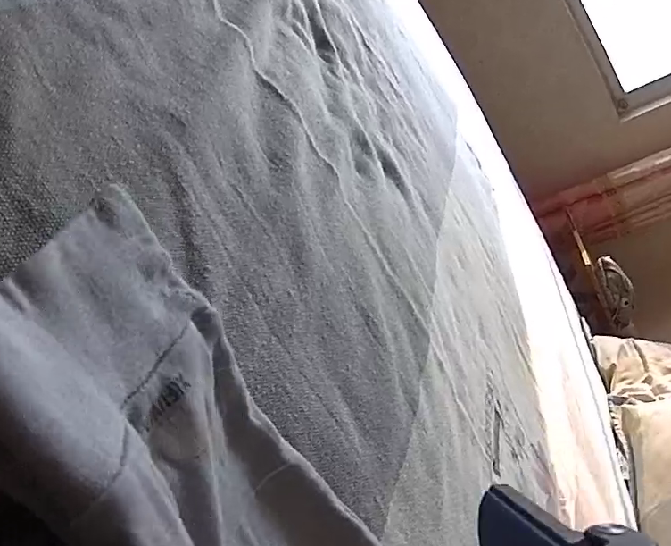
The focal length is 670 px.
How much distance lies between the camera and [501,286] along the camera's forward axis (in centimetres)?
70.7

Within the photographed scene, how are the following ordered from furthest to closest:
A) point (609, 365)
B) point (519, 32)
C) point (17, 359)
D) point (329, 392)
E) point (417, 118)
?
point (519, 32), point (609, 365), point (417, 118), point (329, 392), point (17, 359)

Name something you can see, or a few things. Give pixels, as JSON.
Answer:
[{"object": "light grey garment", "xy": [123, 412]}]

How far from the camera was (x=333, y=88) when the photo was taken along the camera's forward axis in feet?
1.46

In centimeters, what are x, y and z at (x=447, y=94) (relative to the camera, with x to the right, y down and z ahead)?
(17.3, -27.5, 99.1)

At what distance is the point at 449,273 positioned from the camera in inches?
20.42

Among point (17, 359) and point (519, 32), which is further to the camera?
point (519, 32)

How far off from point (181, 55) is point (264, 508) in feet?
0.62

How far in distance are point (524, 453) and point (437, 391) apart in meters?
0.22

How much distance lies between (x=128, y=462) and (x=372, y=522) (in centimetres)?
16.0

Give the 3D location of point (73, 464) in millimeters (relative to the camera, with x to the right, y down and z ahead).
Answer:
(-43, 31, 101)

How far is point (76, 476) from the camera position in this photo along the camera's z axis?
0.331 ft

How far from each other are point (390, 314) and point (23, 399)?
0.27 metres

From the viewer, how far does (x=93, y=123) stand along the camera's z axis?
201 millimetres

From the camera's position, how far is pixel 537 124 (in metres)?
2.58

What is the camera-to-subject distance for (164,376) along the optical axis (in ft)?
0.50

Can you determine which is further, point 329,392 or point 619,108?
point 619,108

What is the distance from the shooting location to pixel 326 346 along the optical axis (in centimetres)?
27.4
